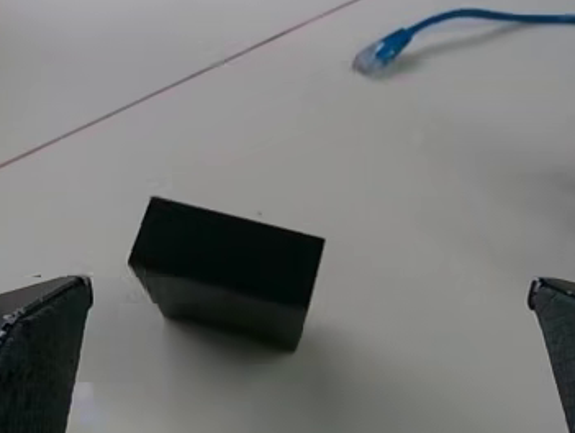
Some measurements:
Say the depth of the spot at (276, 328). approx. 15.3 centimeters
Say the depth of the spot at (287, 284). approx. 13.8 centimeters
Say the depth of the box at (228, 269). approx. 13.8 centimeters
Say the depth of the spot at (307, 261). approx. 14.0 centimeters
